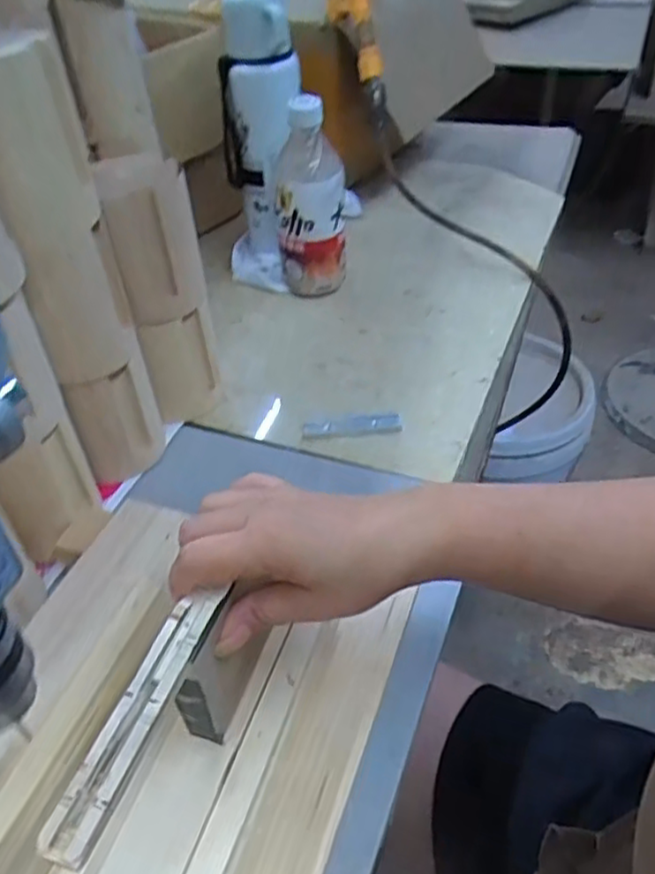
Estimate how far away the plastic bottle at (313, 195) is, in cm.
66.4
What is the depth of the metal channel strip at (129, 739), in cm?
27.2
